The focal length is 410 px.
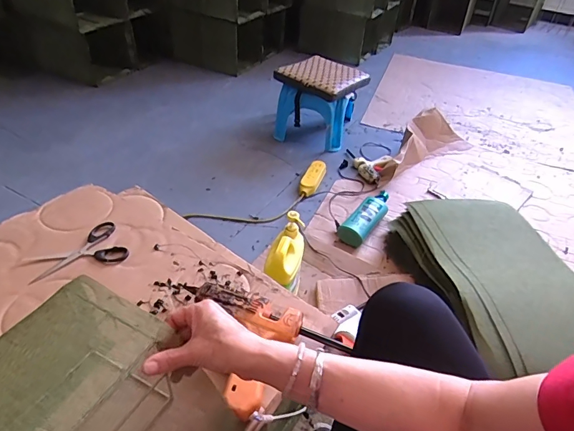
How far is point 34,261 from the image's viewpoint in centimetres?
67.2

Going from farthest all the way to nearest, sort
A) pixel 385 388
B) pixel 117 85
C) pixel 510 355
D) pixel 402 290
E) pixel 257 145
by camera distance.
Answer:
pixel 117 85, pixel 257 145, pixel 510 355, pixel 402 290, pixel 385 388

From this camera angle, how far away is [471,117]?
194.8 centimetres

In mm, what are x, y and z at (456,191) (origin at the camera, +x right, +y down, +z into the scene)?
(611, -87, 1457)

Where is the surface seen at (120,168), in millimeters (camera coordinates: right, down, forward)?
(-549, -155, 1386)

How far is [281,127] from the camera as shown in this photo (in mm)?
1678

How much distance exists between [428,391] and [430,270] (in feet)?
2.157

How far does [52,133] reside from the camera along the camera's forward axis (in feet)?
4.938

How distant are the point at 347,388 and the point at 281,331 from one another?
6.80 inches

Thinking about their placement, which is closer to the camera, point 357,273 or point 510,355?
point 510,355

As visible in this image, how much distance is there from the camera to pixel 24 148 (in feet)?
4.790

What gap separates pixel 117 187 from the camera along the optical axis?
4.452ft

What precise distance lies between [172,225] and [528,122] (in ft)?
6.189

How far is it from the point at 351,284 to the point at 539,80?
208.6cm

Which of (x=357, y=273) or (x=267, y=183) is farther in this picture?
(x=267, y=183)

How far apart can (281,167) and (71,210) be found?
86.2 cm

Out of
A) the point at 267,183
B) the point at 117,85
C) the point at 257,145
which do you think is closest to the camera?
the point at 267,183

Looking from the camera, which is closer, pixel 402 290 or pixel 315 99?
pixel 402 290

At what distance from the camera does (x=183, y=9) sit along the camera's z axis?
2000 millimetres

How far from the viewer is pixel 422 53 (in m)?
2.576

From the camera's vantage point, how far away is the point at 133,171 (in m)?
1.383

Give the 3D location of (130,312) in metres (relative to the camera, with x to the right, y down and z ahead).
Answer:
(-0.226, 0.141, 0.610)

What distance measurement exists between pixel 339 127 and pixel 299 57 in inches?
38.98
